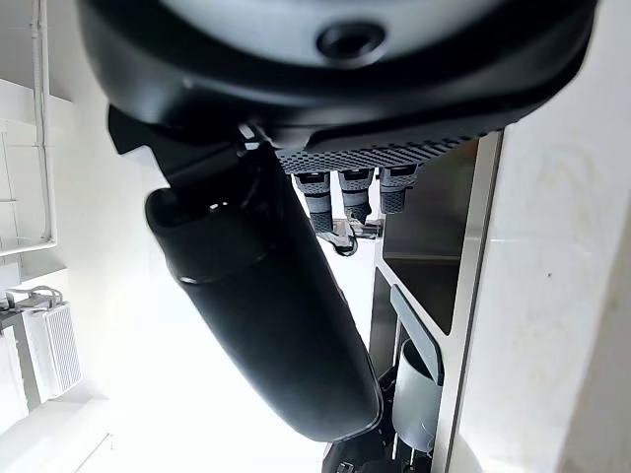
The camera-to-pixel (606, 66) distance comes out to 0.13 m.
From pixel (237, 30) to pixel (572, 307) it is 0.18 m.
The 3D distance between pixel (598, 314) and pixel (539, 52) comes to 0.13 m.
